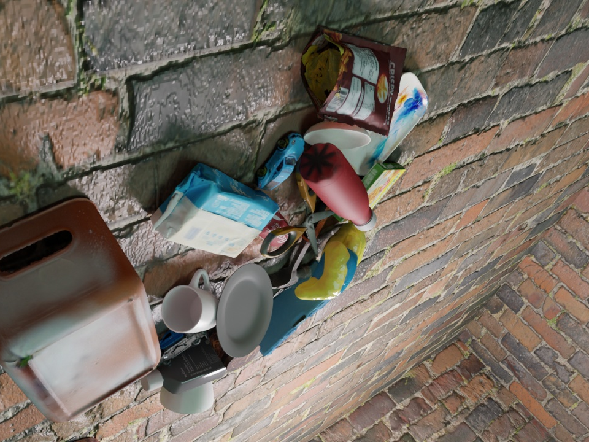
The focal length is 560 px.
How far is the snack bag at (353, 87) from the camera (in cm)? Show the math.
Edges: (300, 65), (398, 91)
True span parallel to the image plane ≈ 14.5 cm
Span in pixels = √((398 − 300)² + (91 − 65)²) = 101 px
Depth = focal length × true span ÷ span in pixels = 560 × 14.5 ÷ 101 = 80.4 cm
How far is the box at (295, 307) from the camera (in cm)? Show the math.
Edges: (322, 261), (262, 355)
True span parallel to the image plane ≈ 25.6 cm
Span in pixels = √((322 − 262)² + (355 − 261)²) = 112 px
Depth = focal length × true span ÷ span in pixels = 560 × 25.6 ÷ 112 = 128.0 cm
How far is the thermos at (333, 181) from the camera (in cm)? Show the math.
Edges: (309, 147), (368, 230)
True span parallel to the image plane ≈ 17.4 cm
Span in pixels = √((368 − 309)² + (230 − 147)²) = 102 px
Depth = focal length × true span ÷ span in pixels = 560 × 17.4 ÷ 102 = 95.5 cm
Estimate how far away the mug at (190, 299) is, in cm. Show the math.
Edges: (197, 269), (197, 332)
True span parallel to the image plane ≈ 11.2 cm
Span in pixels = 332 − 269 = 63 px
Depth = focal length × true span ÷ span in pixels = 560 × 11.2 ÷ 63 = 99.6 cm
